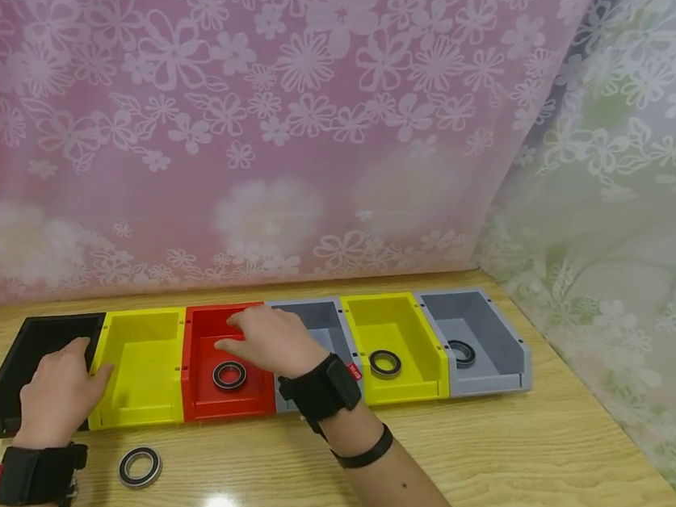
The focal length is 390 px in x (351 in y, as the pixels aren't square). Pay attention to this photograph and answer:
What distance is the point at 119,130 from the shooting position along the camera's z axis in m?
0.464

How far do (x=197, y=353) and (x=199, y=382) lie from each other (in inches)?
2.00

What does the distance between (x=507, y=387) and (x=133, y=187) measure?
62.8 cm

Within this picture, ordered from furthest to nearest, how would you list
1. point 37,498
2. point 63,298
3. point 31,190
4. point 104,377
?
point 63,298 → point 31,190 → point 104,377 → point 37,498

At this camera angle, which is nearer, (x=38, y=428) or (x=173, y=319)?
(x=38, y=428)

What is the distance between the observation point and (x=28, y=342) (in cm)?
48.3

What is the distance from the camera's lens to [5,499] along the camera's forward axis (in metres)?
0.297

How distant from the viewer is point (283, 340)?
0.405 m

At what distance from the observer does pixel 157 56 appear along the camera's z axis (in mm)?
425

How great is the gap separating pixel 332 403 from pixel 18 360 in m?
0.435

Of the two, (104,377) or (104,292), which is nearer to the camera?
(104,377)

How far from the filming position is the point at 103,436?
1.531ft

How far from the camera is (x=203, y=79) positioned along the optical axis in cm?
44.6

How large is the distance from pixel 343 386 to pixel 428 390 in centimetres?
22.8

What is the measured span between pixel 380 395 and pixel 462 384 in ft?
0.415

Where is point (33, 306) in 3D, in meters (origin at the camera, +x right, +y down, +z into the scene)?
(-0.569, 0.109, 0.642)

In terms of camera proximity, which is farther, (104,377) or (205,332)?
(205,332)

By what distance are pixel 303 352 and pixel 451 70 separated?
0.407 metres

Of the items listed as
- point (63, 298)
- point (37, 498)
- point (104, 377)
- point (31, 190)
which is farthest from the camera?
point (63, 298)

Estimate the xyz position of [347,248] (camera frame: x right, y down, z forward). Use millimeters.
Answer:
(15, -9, 692)

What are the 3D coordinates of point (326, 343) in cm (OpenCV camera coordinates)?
(-2.1, 16.8, 65.6)

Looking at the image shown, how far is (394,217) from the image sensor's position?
0.658 m

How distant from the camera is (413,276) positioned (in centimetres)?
82.8
